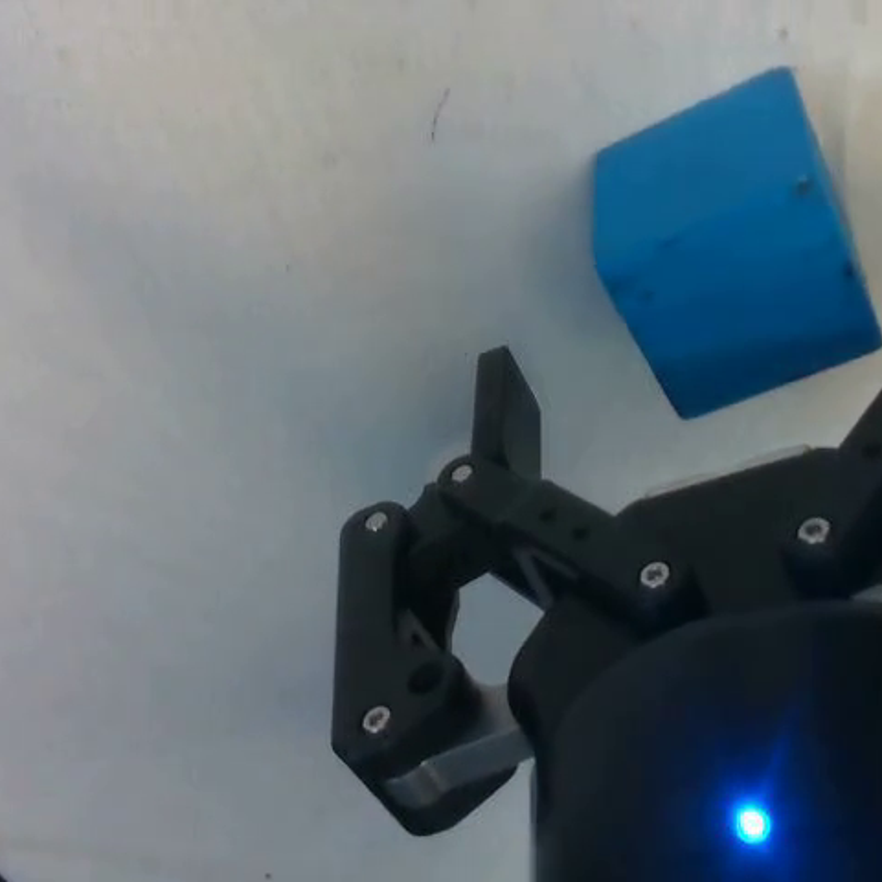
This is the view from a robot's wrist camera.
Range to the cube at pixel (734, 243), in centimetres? 23.0
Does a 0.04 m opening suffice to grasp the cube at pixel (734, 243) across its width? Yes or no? No
